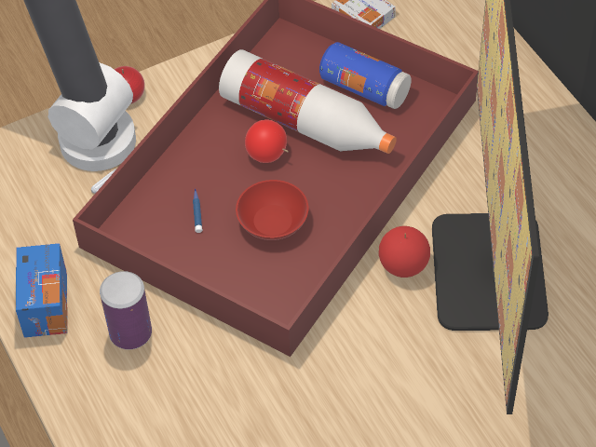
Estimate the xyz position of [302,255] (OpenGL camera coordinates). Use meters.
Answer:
(0.007, -0.051, -2.435)

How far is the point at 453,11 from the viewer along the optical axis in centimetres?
275.3

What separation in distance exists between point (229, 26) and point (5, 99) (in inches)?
23.09

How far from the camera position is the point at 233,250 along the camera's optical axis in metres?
2.444

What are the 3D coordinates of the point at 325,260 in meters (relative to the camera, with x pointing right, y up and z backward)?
(0.044, -0.058, -2.428)

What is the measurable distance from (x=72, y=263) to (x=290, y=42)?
23.00 inches

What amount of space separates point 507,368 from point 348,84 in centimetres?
67.7

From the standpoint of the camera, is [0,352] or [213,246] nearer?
[213,246]

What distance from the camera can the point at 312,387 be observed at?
2.292 metres

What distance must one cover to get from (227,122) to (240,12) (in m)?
1.319

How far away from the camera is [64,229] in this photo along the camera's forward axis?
8.140ft

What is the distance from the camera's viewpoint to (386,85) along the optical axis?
2.566 m

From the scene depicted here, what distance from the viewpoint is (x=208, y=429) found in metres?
2.254

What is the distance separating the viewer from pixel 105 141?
8.319 ft

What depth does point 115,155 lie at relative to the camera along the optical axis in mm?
2534

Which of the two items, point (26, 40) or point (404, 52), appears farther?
point (26, 40)

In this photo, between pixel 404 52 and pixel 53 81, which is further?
pixel 53 81

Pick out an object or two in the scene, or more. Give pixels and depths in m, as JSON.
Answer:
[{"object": "jar", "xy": [364, 75], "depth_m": 2.579}, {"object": "marker", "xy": [196, 212], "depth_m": 2.477}]
